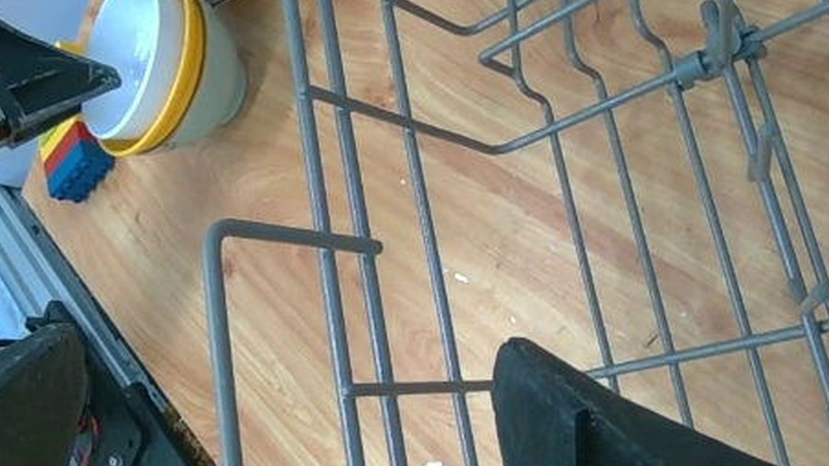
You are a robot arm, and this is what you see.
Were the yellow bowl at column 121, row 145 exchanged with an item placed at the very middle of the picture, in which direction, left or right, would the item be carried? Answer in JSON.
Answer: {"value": "left"}
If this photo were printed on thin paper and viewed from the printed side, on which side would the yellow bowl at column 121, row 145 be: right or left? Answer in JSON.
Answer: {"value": "left"}
